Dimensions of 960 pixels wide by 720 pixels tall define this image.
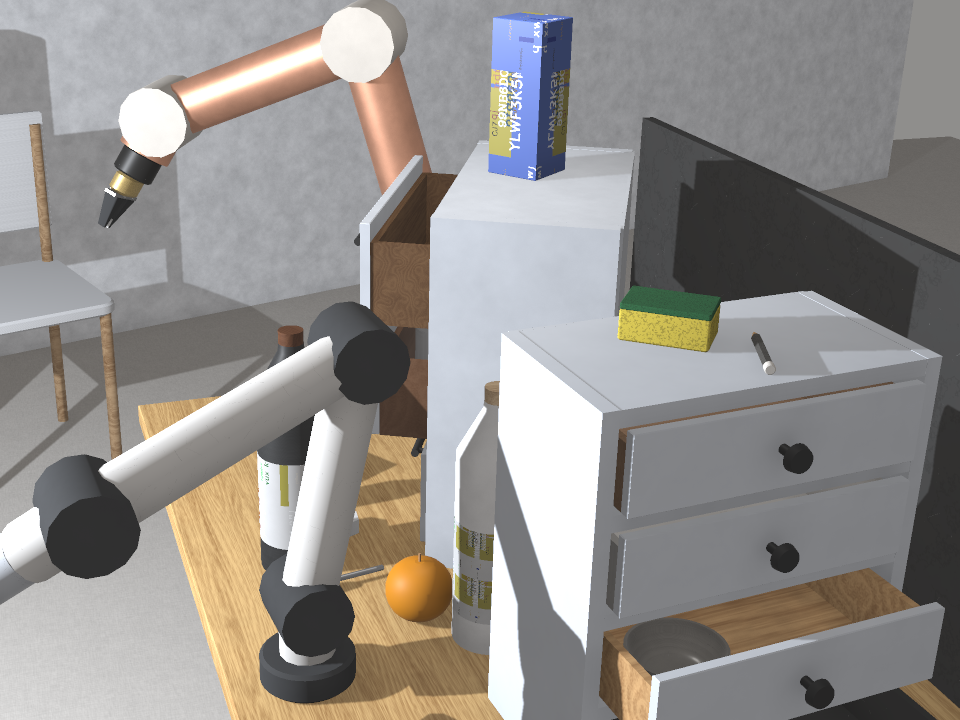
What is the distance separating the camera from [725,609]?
1.39 metres

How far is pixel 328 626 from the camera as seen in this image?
1393 mm

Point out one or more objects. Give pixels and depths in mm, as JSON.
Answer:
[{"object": "sponge", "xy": [669, 318], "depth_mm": 1242}, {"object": "box", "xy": [529, 94], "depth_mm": 1641}]

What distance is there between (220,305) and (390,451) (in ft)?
8.62

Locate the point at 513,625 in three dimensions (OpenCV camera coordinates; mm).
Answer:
(34, 267, 1342)

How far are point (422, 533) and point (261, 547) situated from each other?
20.2cm

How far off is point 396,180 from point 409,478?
0.43 metres

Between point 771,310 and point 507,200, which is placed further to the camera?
point 507,200

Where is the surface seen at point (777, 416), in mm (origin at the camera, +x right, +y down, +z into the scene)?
(262, 50, 1177)

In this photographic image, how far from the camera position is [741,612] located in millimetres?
1382

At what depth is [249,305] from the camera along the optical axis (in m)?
4.55

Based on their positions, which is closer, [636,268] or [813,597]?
[813,597]

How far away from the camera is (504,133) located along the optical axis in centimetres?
167.9

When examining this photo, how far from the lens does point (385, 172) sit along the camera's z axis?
202.8cm

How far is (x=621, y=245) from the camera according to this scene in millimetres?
1499

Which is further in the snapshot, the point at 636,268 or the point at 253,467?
the point at 636,268

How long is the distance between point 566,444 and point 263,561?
2.027ft

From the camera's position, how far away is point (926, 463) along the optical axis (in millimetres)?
1634
